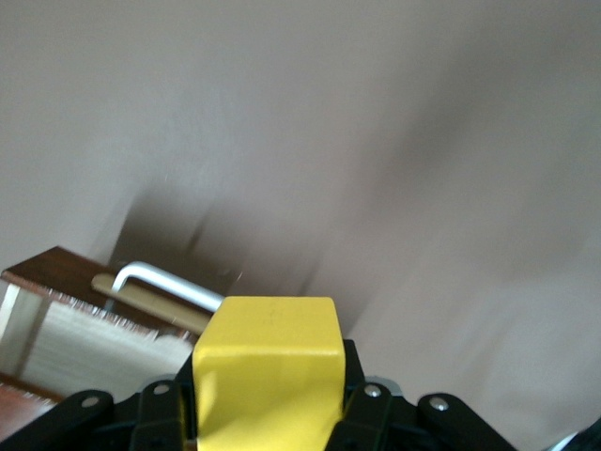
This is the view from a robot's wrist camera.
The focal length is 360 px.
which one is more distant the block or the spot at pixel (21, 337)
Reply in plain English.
Farther: the spot at pixel (21, 337)
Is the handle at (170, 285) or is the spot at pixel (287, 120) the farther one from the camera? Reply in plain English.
the spot at pixel (287, 120)
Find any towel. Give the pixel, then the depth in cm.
I can't see the towel here.
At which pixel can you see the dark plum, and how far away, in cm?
No dark plum in view, so I can't say.
